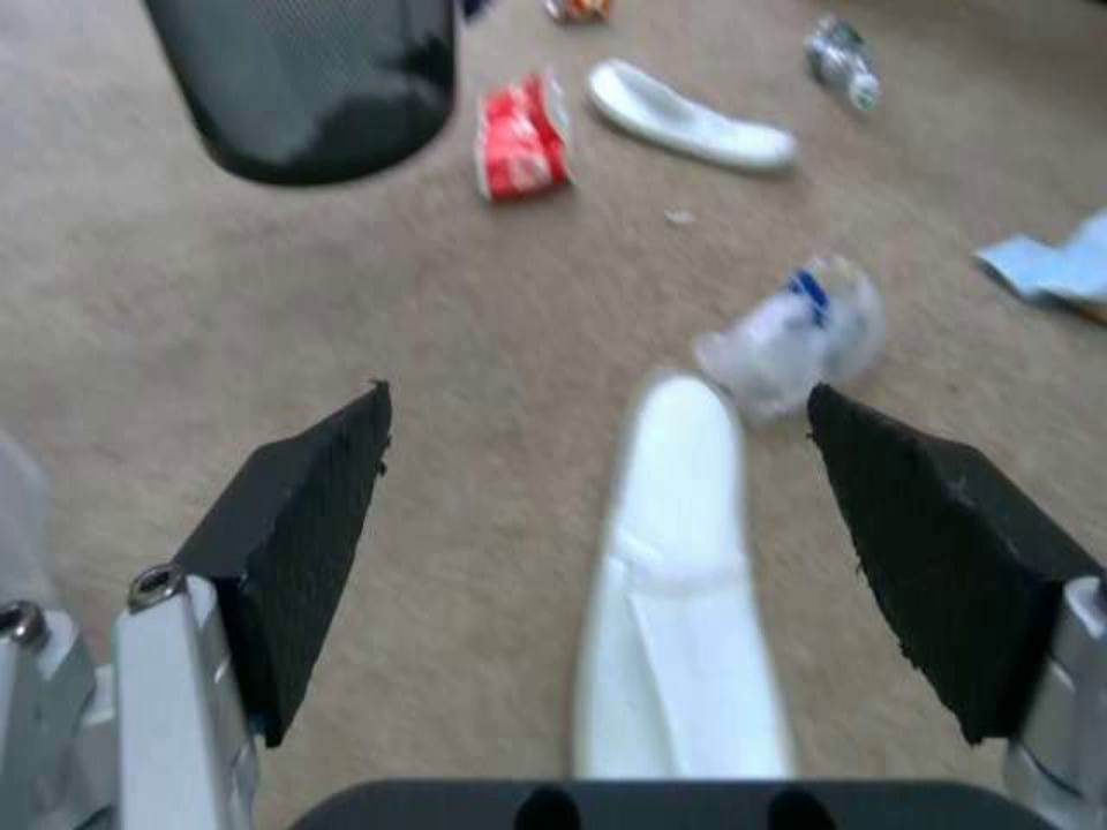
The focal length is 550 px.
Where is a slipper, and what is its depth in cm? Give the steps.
Pixel: (647, 107)
Opposite edges: (589, 81), (786, 166)
Size in pixels = √((786 − 589)² + (166 − 81)²) = 215 px
True size ≈ 26.1 cm
Distance from the camera = focal length × true size ÷ size in pixels = 550 × 26.1 ÷ 215 = 66.8 cm
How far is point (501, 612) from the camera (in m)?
0.330
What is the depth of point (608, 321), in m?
0.488
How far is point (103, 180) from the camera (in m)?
0.587
